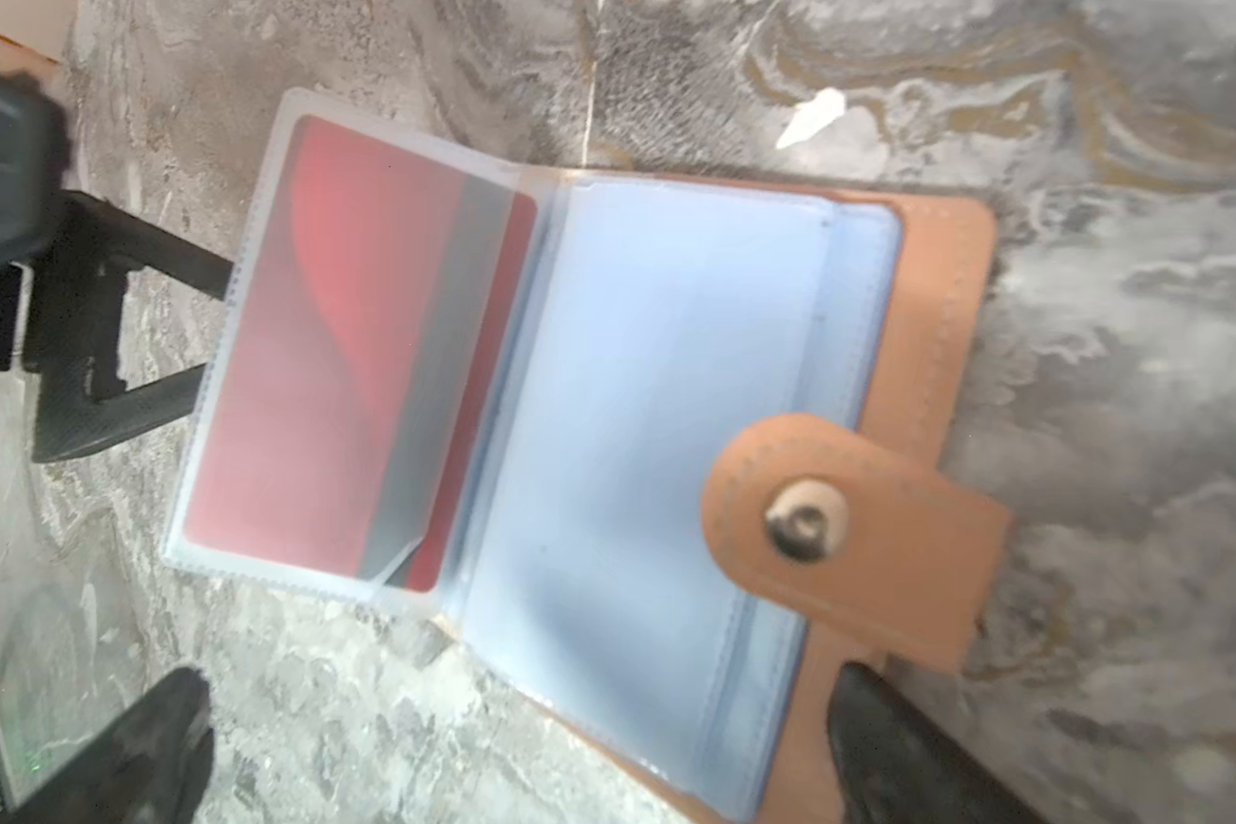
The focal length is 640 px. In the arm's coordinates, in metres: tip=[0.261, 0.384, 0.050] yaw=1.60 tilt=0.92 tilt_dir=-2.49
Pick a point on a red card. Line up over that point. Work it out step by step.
Red card: pixel (338, 362)
Where the gripper would land: (618, 668)
Gap right in the picture ≈ -0.042 m
Gap up in the picture ≈ 0.052 m
Picture right, in the arm's axes = (cos(yaw), sin(yaw)) = (cos(1.60), sin(1.60)) = (-0.029, 1.000)
Picture up, in the arm's axes = (-sin(yaw), cos(yaw)) = (-1.000, -0.029)
Move = gap right · picture right + gap up · picture up = -0.042 · (-0.029, 1.000) + 0.052 · (-1.000, -0.029) = (-0.051, -0.044) m
Goal = tip + move = (0.261, 0.384) + (-0.051, -0.044) = (0.210, 0.340) m
Length of the move = √((-0.051)² + (-0.044)²) = 0.067 m
Lined up to begin with (within 0.02 m)? 0.067 ≥ 0.02, so no
